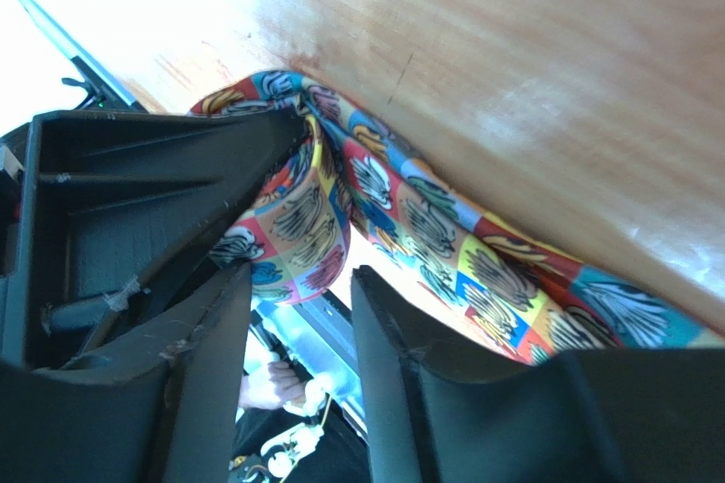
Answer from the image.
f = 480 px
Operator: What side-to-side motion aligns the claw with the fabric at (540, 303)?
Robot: Roughly 58 millimeters right.
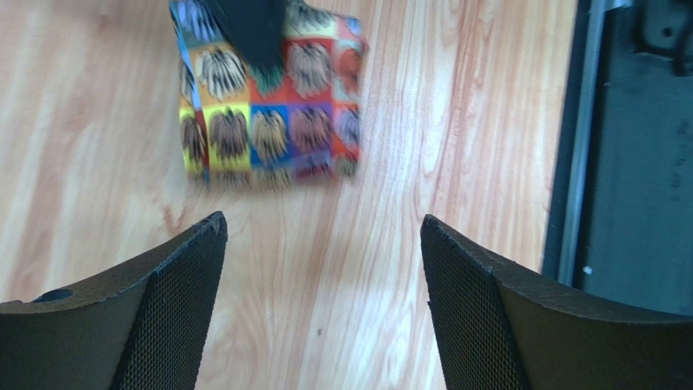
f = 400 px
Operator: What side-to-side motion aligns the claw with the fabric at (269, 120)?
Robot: Roughly 22 millimeters left.
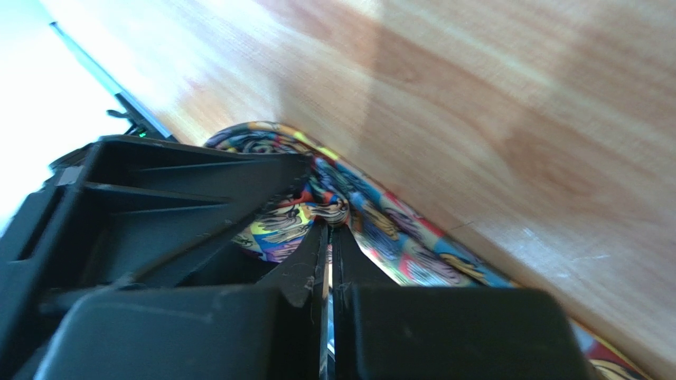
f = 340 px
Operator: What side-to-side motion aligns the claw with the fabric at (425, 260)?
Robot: Roughly 33 millimeters right.
